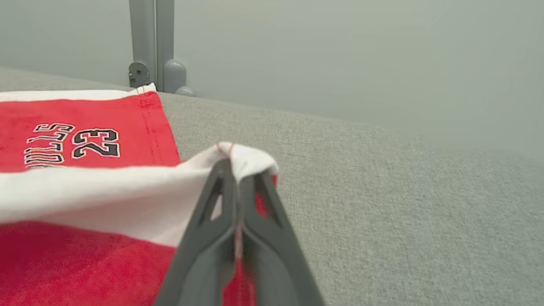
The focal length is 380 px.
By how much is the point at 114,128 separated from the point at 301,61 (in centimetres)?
42.9

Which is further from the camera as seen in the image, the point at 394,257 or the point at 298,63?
the point at 298,63

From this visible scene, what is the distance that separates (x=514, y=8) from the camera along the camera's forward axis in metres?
0.59

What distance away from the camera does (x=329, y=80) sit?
2.211 ft

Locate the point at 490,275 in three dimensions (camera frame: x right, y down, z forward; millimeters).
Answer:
(131, 74, 249)

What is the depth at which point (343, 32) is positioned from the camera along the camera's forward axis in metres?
0.62

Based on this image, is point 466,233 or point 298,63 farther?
point 298,63

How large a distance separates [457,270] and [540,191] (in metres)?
0.15

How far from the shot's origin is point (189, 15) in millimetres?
607

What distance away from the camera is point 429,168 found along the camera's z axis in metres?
0.33

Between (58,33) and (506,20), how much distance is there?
715mm

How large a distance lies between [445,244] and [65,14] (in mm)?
632

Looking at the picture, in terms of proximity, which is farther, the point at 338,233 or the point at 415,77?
the point at 415,77

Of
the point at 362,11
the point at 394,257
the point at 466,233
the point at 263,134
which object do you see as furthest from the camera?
the point at 362,11

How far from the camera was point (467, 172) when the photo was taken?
13.35 inches

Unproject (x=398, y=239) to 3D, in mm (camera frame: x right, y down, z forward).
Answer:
(79, 54, 256)

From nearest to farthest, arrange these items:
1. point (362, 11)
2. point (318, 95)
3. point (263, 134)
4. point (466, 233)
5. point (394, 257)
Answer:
point (394, 257) → point (466, 233) → point (263, 134) → point (362, 11) → point (318, 95)

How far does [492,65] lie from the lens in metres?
0.65

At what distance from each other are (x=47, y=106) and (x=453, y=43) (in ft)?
1.93

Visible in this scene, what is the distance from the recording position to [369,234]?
0.25 m

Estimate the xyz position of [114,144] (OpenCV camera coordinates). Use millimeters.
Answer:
(-113, -6, 266)

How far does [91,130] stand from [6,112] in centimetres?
7.2

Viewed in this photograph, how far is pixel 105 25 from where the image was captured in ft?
1.99
